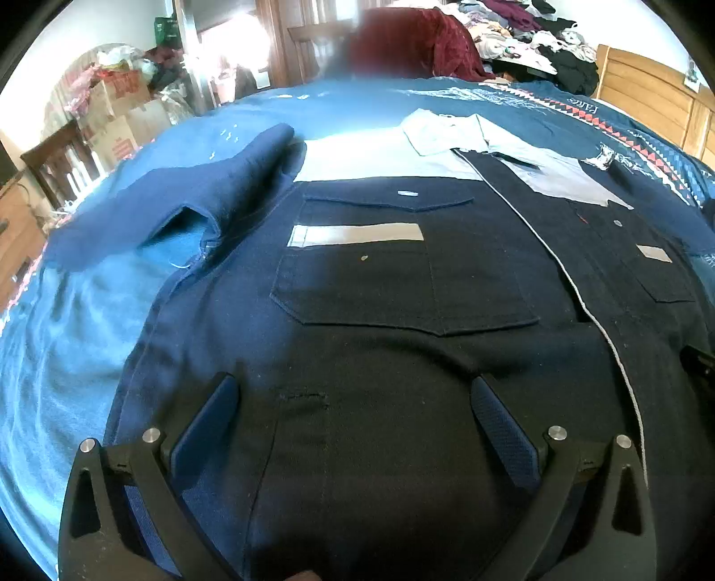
does pixel (450,441) sit further than 19 centimeters away from the lens
No.
For the log: distance between pixel (426,289) and pixel (313,292)? Report lengths in cm. Leave out the unit.
5.7
For the log: distance between pixel (481,445) and pixel (381,515)? Report lengths in cm. Leave out the unit.
4.3
What depth does the camera see pixel (426,289) at? Report lengths in cm. Leave out the unit.
13.5
Please verify whether the lens is less than 8 centimeters from pixel (471,202).
No.
How far back from the lens is pixel (313,292)? Report lengths in cm. Leave out the unit.
13.9
Tell me which of pixel (381,515) and pixel (324,424) is more distant from the lens.
pixel (324,424)
Tell me how far into the scene pixel (481,445) sits, measured from the camera. Report lengths in cm. Leave out the unit.
8.4
